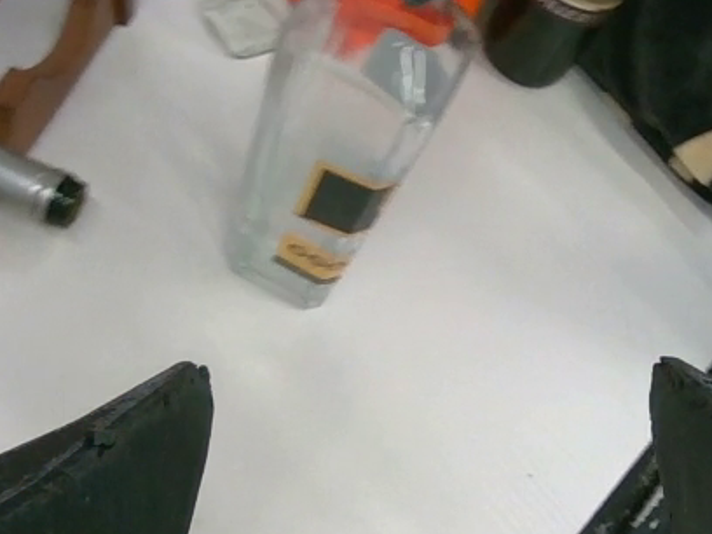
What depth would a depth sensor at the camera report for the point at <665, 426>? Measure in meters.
0.132

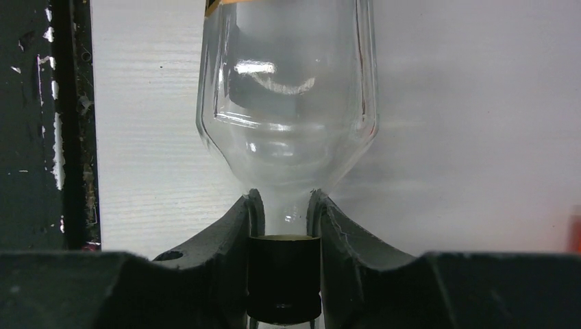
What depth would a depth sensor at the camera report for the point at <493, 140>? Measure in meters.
0.196

